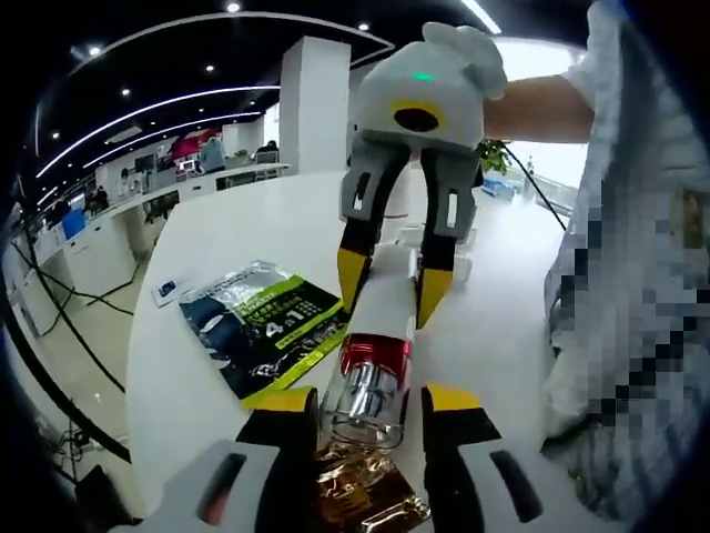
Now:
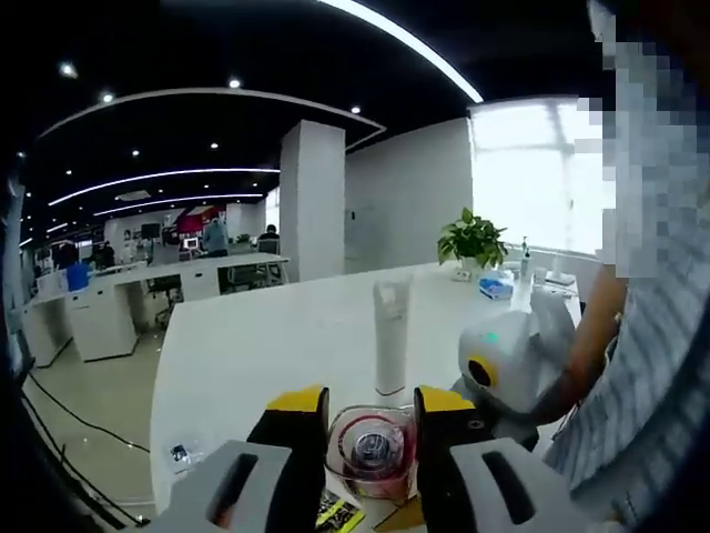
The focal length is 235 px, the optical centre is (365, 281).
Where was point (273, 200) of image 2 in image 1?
[272, 116]
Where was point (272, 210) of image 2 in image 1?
[271, 126]
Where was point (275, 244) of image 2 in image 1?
[274, 155]
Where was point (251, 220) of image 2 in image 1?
[249, 139]
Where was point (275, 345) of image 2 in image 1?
[278, 205]
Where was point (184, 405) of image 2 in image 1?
[181, 254]
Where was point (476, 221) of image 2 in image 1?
hidden
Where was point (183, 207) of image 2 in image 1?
[177, 135]
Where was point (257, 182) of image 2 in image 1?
[256, 100]
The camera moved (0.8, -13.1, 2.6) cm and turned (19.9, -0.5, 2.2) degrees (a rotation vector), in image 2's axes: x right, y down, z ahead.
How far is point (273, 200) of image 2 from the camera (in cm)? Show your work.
Same point in image 1: (272, 116)
Lens distortion: too large to triangulate
Depth ≈ 454.3 cm
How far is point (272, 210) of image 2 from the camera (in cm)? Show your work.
Same point in image 1: (271, 126)
Lens distortion: too large to triangulate
Depth ≈ 455.6 cm
